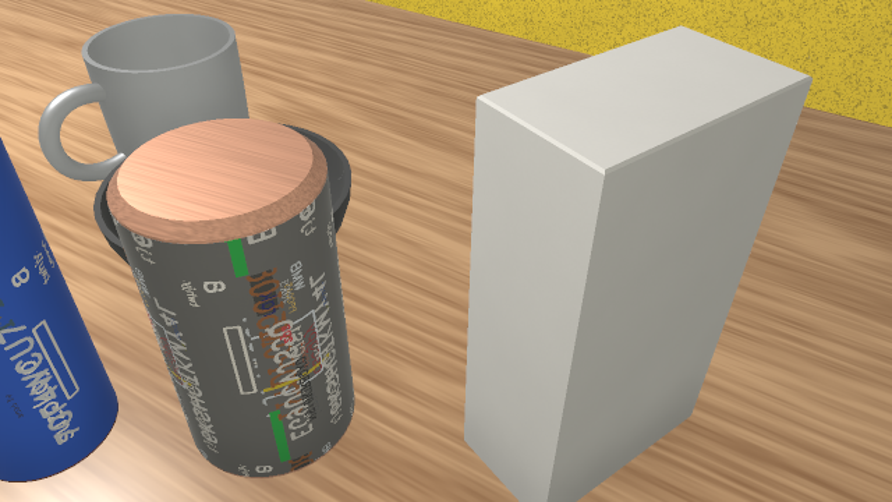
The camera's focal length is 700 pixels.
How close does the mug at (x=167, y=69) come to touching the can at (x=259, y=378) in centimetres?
14.2 centimeters.
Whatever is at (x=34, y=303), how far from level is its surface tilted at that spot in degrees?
90 deg.
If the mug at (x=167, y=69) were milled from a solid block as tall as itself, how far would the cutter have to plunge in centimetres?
7.5 centimeters.
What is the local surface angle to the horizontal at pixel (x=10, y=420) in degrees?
90 deg.
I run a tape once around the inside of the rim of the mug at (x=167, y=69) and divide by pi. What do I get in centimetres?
7.6 centimeters.
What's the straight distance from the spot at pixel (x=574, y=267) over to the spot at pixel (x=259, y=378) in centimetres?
11.3 centimeters.
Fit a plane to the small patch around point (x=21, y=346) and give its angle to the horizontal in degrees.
90 deg.
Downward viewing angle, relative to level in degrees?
39 deg.
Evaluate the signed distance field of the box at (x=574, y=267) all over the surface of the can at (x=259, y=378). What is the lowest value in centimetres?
4.6 centimeters.
